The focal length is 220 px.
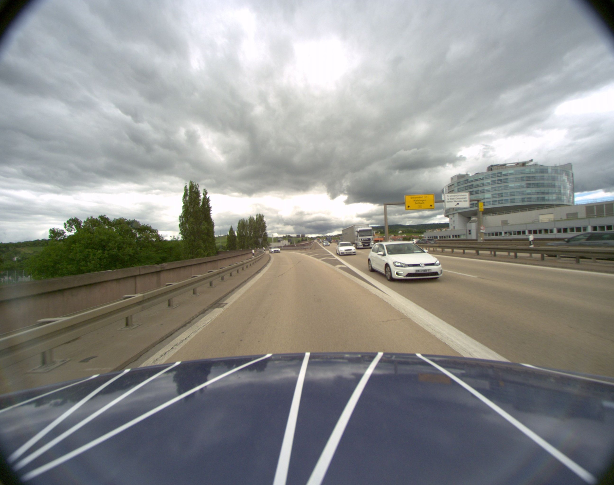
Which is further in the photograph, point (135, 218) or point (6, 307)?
point (135, 218)

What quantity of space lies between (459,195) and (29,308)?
4242 centimetres

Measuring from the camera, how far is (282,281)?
9975 mm

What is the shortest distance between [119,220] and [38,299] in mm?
47017

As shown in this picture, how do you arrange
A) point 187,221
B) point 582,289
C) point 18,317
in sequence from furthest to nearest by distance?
point 187,221
point 582,289
point 18,317

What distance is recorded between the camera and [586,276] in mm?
7332

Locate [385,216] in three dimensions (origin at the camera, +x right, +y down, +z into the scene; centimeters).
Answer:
(1238, -452, 3443)

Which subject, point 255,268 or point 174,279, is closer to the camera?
point 174,279

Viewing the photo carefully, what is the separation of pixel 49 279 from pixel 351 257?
37091 millimetres

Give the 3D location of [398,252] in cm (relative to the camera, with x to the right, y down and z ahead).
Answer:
(412, 35, 985)

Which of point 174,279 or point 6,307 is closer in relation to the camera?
point 6,307

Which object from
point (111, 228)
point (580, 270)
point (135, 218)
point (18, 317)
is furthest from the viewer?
point (135, 218)

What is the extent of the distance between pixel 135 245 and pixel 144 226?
858cm

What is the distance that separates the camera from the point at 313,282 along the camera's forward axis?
9.08 m

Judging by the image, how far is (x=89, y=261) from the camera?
101ft

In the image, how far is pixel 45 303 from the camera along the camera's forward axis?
12.0ft

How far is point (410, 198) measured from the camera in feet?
112

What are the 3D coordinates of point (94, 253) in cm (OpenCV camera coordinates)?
(-2900, 117, 2924)

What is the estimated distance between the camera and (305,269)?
14.0 m

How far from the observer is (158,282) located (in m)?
6.59

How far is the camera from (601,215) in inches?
2116

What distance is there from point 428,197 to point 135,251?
48.0 meters

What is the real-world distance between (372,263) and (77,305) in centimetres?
937
